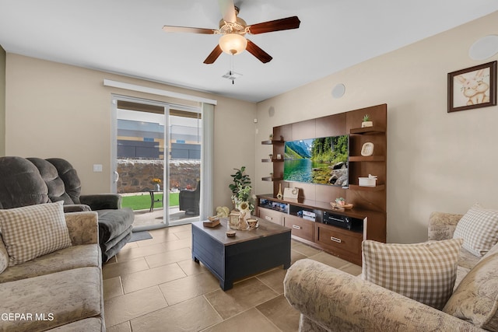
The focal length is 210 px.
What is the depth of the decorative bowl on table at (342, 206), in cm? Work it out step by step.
Opposite edges: (329, 204), (353, 206)
True span ≈ 30.9 cm
Span in the image = √((353 - 329)² + (206 - 204)²) = 24 px
Distance from the camera = focal length · true span / span in the image = 210 · 30.9 / 24 = 270.4 cm
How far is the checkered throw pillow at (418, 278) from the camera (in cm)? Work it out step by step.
Opposite edges: (361, 274), (457, 274)
True span ≈ 37.3 cm
Span in the image = 457 - 361 = 96 px
Distance from the camera = focal length · true span / span in the image = 210 · 37.3 / 96 = 81.6 cm
